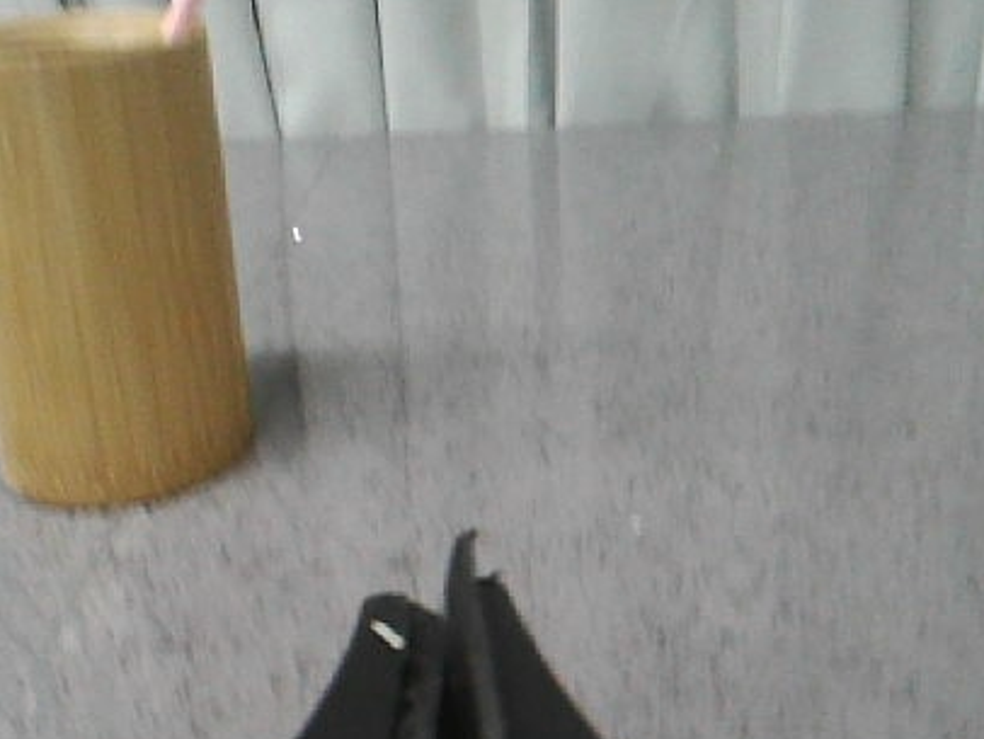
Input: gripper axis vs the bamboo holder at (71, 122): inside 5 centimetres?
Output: No.
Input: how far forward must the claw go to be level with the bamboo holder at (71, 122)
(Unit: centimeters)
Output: Approximately 21.4 centimetres.
